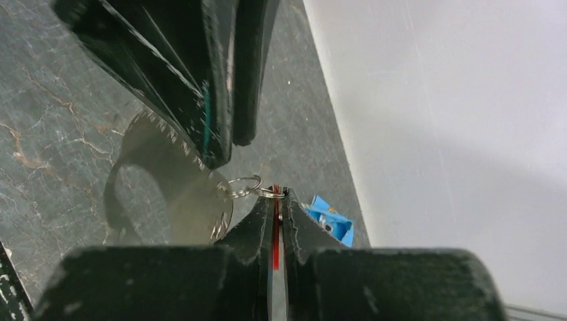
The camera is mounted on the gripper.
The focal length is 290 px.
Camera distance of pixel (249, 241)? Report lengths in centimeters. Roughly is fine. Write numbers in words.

eight centimetres

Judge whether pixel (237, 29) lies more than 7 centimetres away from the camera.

yes

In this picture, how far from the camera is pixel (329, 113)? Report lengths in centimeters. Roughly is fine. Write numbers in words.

seventy-eight centimetres

